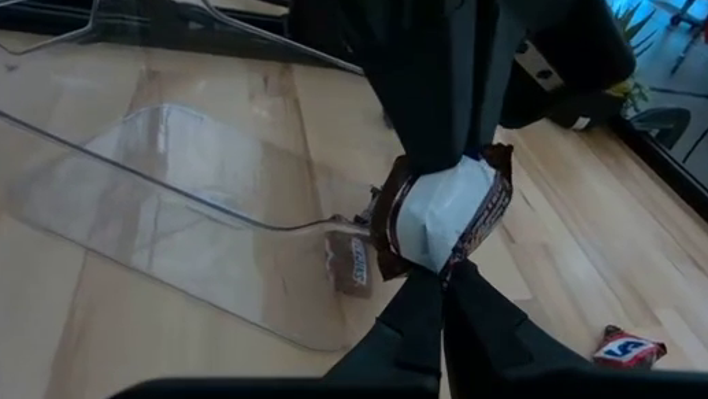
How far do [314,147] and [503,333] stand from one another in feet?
1.04

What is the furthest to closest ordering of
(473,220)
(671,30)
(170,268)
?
(671,30) → (170,268) → (473,220)

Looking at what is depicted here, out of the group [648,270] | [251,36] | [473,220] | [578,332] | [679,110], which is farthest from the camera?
[679,110]

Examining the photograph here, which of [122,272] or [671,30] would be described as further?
[671,30]

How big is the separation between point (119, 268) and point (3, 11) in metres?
0.31

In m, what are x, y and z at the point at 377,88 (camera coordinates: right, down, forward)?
(0.006, -0.028, 0.115)

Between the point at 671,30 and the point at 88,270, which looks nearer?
the point at 88,270

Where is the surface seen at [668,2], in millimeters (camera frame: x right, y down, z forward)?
(2563, -1608, 3435)

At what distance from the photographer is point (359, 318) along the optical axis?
257 millimetres

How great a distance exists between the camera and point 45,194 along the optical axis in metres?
0.28

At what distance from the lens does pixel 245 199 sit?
311 mm

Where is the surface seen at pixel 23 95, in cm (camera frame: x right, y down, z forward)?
(-24.4, -7.7, 34.7)

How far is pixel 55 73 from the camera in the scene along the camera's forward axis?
376 millimetres

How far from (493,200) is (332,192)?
9.42 inches

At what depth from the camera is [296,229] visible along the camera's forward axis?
0.982ft

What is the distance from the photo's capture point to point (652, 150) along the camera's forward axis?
1.573ft

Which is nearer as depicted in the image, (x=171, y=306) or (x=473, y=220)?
(x=473, y=220)

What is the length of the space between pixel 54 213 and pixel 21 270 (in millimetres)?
42

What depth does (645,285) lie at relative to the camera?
327 millimetres

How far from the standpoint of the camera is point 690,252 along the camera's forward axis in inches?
14.61

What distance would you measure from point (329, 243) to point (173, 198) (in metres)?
0.11

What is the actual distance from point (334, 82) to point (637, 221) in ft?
1.06

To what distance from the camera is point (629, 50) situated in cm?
16.2
